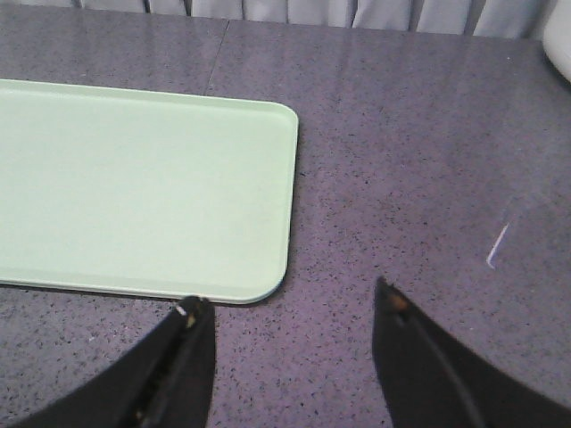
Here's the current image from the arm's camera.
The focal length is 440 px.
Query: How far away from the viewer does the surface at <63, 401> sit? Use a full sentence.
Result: The surface at <63, 401> is at a depth of 69 millimeters.
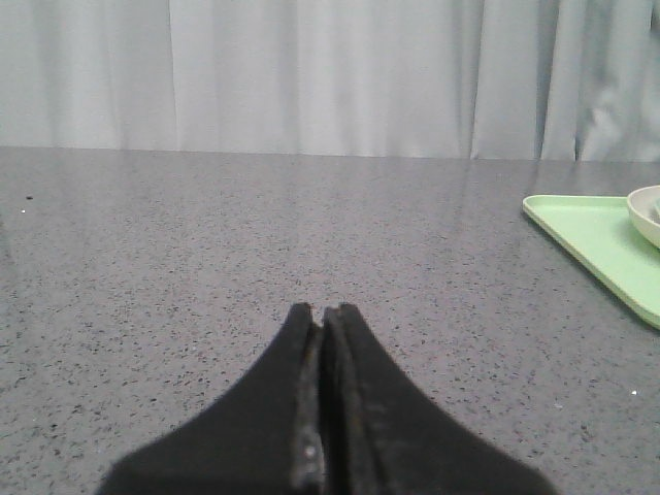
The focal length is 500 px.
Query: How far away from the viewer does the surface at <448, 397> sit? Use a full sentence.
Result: The surface at <448, 397> is at a depth of 254 millimeters.
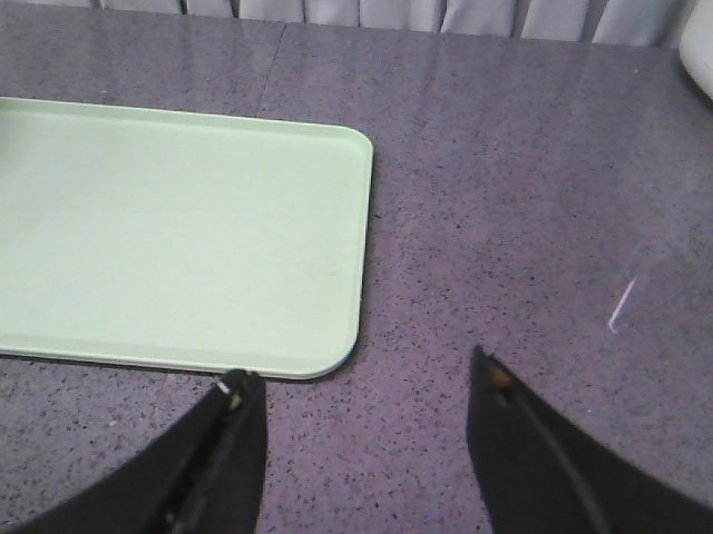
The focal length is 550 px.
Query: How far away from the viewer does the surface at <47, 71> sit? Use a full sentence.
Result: The surface at <47, 71> is at a depth of 561 millimeters.
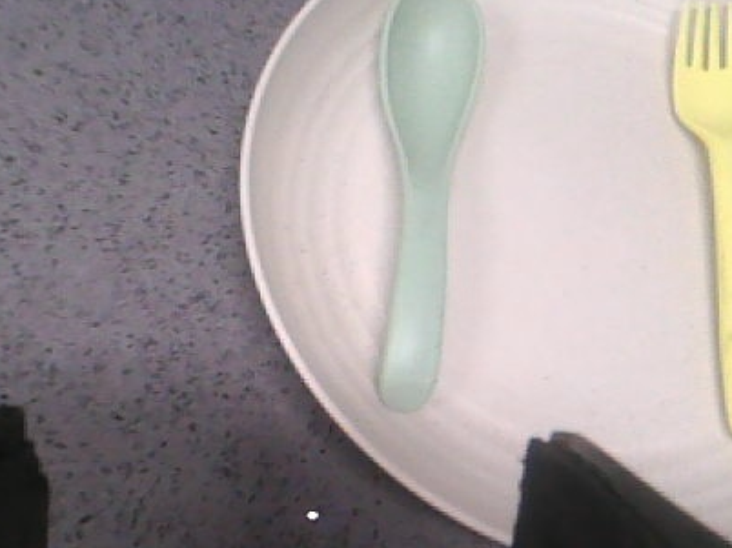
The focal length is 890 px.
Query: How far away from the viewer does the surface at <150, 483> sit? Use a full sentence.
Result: The surface at <150, 483> is at a depth of 254 millimeters.
